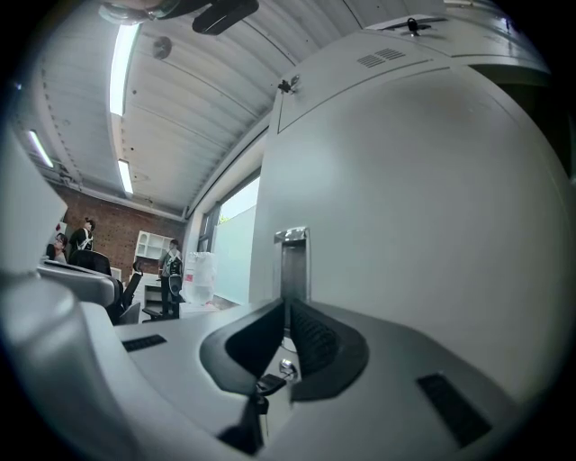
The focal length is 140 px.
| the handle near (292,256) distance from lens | 116 mm. |
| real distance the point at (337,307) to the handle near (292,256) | 54 mm. |
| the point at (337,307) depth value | 81 mm. |
